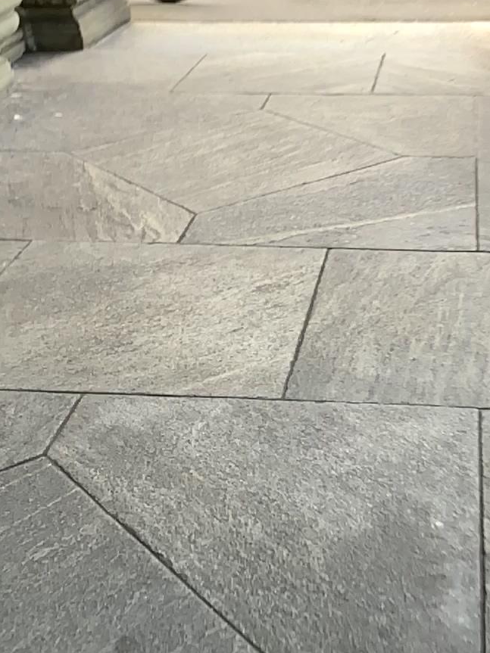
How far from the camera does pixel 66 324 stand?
349 centimetres

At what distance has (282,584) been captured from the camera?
2384 millimetres

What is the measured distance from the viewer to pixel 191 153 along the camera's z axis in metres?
4.85

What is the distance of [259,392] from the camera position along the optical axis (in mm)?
3079

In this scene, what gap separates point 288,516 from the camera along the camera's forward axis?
2.59 metres

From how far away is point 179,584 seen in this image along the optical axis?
240 centimetres

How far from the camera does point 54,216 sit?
429cm

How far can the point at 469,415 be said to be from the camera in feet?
9.57

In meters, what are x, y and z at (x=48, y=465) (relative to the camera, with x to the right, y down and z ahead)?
(-0.43, 0.30, 2.81)

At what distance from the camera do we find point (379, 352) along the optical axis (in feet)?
10.6
